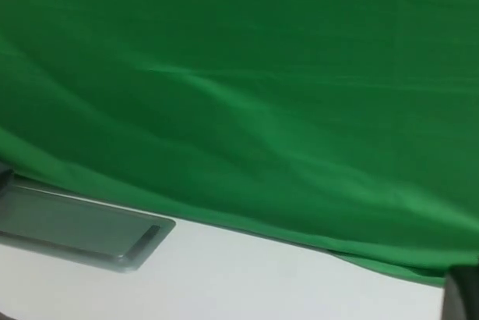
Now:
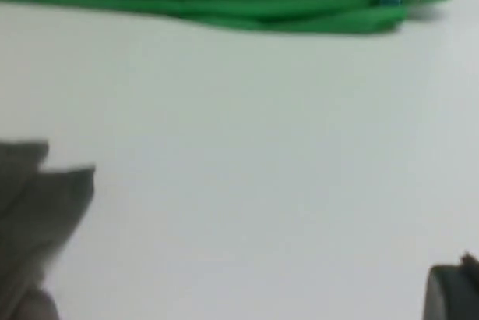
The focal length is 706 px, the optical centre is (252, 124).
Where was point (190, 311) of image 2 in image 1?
out of view
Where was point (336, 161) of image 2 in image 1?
out of view
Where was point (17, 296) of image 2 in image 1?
out of view
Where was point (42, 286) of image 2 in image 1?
out of view
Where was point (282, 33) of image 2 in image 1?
[433, 286]
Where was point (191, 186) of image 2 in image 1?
out of view
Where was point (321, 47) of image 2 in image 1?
hidden
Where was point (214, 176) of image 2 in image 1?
out of view
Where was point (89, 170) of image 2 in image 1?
out of view
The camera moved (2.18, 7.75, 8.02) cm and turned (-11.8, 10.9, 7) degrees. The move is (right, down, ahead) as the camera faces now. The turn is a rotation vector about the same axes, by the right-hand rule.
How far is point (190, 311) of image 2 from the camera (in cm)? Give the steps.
Match in image 1: out of view, so can't triangulate
Estimated depth: about 35.0 cm
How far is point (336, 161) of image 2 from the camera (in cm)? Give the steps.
Match in image 1: out of view, so can't triangulate
Estimated depth: about 46.8 cm
